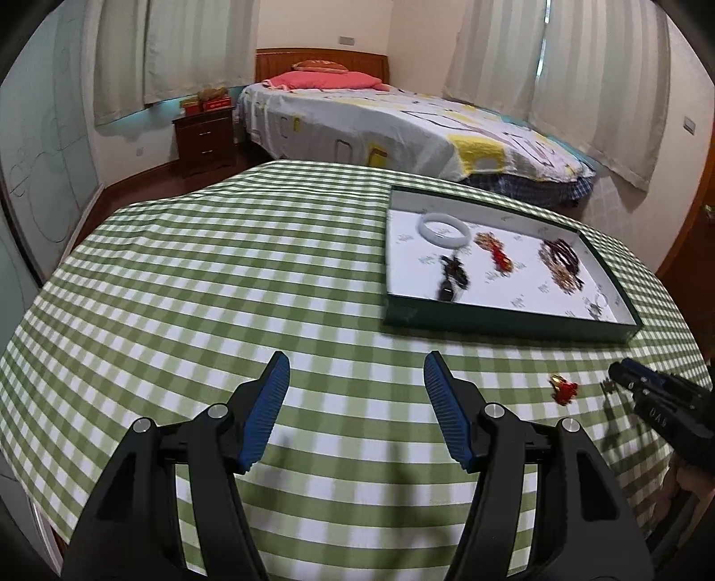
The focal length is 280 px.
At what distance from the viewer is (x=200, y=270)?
248mm

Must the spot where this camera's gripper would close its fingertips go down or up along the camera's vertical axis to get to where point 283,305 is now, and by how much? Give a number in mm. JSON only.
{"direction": "up", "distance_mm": 21}

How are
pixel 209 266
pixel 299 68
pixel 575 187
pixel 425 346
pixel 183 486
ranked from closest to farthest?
pixel 183 486
pixel 425 346
pixel 209 266
pixel 575 187
pixel 299 68

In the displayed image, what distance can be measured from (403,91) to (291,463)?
105.29 inches

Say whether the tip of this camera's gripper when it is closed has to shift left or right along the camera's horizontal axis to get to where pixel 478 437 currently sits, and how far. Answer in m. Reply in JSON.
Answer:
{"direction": "right", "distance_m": 0.036}

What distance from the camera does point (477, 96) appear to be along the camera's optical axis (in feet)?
4.975

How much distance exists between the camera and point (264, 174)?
471 millimetres

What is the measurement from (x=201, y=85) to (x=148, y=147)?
2.169ft

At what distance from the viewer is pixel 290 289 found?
0.787 ft

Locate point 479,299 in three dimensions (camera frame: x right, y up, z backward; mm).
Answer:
(119, -10, -250)

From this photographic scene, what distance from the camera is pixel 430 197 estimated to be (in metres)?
0.347

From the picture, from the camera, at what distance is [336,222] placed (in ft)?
1.076

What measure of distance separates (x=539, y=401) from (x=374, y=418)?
0.442ft

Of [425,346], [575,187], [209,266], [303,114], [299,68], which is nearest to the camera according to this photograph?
[425,346]

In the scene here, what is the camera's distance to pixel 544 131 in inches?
49.36

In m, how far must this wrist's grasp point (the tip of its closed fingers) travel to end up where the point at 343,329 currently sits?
0.085

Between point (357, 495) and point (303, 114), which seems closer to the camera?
point (357, 495)

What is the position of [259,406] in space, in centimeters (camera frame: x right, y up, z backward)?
(-3.2, -3.9, -8.0)

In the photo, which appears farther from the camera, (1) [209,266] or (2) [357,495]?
(1) [209,266]

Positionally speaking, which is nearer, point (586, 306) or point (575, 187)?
point (586, 306)

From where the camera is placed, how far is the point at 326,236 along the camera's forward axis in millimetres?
304

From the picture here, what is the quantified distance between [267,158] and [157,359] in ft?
6.713

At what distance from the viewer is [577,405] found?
0.541 feet

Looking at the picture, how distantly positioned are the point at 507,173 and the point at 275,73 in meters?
2.116

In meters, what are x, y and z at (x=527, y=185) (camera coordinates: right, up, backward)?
(0.581, 0.352, -0.761)

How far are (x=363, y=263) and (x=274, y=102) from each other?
4.706ft

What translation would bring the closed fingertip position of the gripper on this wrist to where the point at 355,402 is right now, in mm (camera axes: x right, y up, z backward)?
(-1, -40, -40)
